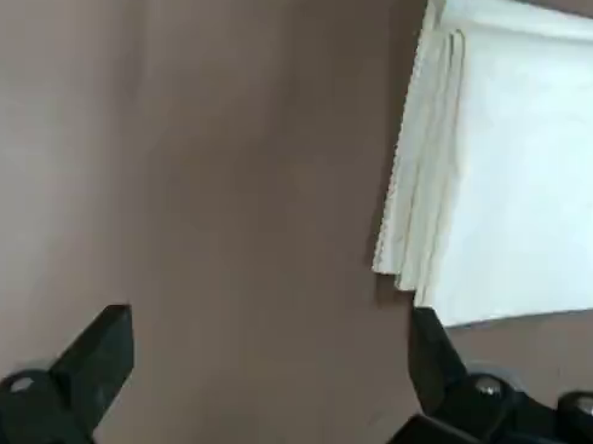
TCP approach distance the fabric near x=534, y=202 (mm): 237
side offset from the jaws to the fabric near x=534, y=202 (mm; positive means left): -201
